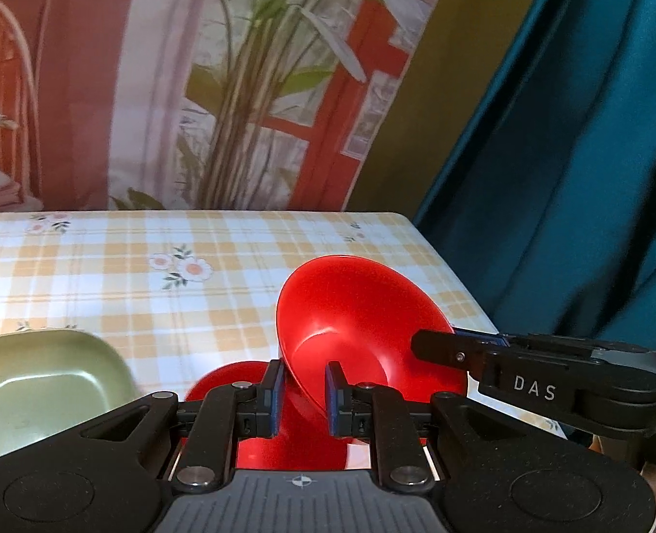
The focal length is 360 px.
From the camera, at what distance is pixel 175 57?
1.212 feet

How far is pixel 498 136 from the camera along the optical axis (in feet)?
1.871

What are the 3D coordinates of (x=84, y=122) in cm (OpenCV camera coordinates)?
(-32.0, -19.8, 37.5)

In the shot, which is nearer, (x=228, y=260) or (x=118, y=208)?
(x=228, y=260)

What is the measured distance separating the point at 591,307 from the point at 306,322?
0.386 m

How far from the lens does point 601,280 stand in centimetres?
35.7

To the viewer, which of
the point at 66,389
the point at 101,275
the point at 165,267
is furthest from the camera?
the point at 165,267

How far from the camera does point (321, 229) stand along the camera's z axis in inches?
21.03

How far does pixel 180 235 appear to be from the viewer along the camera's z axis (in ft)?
1.361

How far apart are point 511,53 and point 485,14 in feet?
0.335

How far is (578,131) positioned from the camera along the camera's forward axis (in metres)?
0.364

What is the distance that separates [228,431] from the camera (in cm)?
7.3

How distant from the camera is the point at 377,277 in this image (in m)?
0.222

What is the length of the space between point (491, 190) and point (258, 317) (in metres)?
0.438

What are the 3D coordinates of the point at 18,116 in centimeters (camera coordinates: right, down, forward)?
(-40.1, -20.7, 31.3)

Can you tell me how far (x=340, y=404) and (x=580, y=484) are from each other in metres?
0.075

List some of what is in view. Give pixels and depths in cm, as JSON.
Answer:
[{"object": "printed backdrop", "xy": [164, 77], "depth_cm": 38.4}, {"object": "teal curtain", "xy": [576, 149], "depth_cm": 35.8}, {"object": "green squarish bowl", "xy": [34, 392], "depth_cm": 19.0}, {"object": "checked tablecloth", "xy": [116, 275], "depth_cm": 33.2}, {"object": "red bowl", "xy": [358, 324], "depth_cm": 23.0}]

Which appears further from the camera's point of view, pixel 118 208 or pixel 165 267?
pixel 118 208
